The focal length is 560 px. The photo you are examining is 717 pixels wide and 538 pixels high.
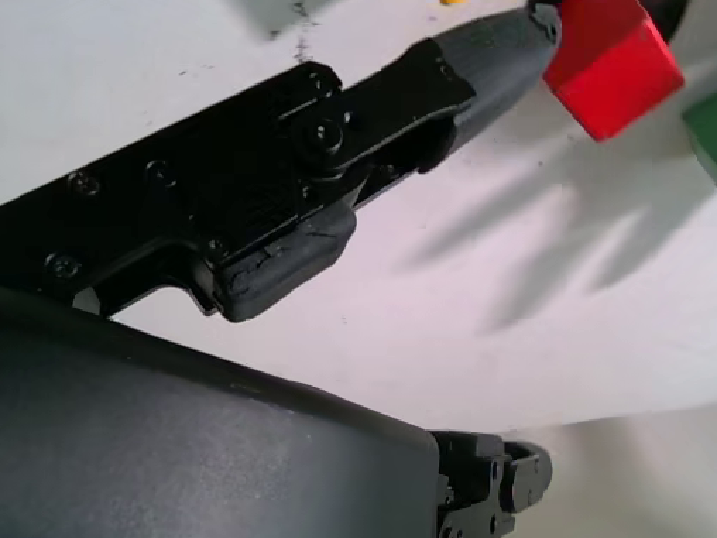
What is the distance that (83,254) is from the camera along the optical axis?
7.5 cm

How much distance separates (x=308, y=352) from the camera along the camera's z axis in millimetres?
467

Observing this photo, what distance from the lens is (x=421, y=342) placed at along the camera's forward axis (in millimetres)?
475

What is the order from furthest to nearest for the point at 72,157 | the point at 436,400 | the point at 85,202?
the point at 436,400 → the point at 72,157 → the point at 85,202

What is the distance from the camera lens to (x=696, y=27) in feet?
0.909

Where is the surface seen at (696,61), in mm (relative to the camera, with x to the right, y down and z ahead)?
(183, -113, 293)

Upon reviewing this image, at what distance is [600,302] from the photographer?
1.527ft

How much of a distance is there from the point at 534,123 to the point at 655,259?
19.3 cm

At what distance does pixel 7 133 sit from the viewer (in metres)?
0.278

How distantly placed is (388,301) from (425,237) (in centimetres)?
7.2

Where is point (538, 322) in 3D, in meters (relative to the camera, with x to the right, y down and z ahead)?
(0.158, 0.047, 0.477)

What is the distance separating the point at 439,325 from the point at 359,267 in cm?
10.6

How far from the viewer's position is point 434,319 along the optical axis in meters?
0.452

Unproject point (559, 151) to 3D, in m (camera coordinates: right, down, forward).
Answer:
(0.122, -0.071, 0.333)

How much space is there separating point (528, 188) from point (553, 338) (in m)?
0.202

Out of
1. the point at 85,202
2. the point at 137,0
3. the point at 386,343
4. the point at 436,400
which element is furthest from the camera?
the point at 436,400

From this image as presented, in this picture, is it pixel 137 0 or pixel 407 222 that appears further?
pixel 407 222

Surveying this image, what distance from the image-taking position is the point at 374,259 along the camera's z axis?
387 millimetres

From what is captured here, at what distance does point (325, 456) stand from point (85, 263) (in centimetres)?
4.1

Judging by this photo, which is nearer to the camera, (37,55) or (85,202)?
(85,202)

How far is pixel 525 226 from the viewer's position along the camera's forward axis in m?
0.380

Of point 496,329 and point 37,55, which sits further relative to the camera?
point 496,329

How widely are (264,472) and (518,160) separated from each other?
0.303m
